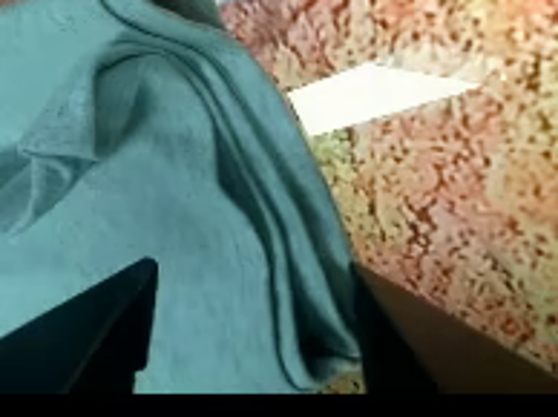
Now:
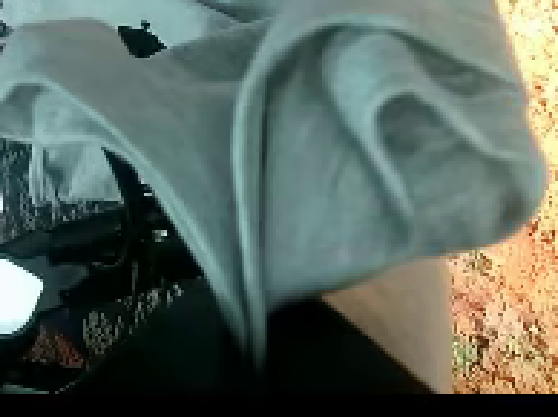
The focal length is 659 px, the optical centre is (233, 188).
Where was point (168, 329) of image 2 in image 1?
on the gripper
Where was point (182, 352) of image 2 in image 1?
on the gripper
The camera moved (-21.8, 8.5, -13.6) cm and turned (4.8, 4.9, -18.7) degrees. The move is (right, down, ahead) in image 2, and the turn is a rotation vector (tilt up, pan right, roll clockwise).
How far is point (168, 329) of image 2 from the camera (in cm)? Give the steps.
Match in image 1: it moves with the camera, so can't triangulate
Estimated depth ≈ 14.3 cm
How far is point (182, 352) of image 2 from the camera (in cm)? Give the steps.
Match in image 1: it moves with the camera, so can't triangulate
Estimated depth ≈ 13.0 cm
